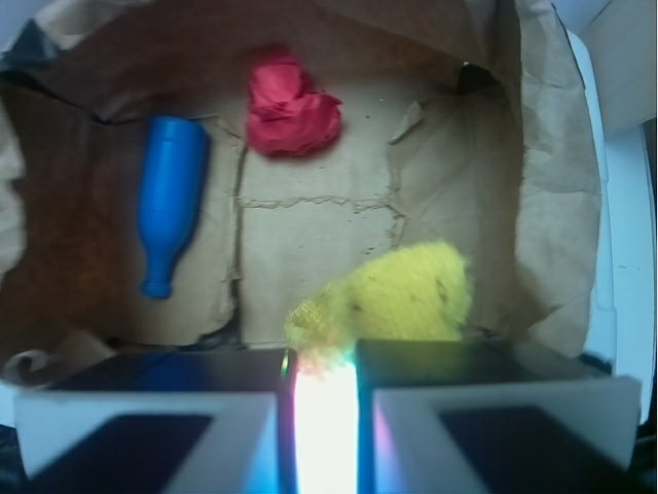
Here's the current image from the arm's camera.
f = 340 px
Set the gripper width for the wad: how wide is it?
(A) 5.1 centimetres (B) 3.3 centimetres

A

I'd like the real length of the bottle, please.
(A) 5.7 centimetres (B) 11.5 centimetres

B

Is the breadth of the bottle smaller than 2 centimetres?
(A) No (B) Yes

A

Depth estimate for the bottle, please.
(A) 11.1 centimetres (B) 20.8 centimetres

B

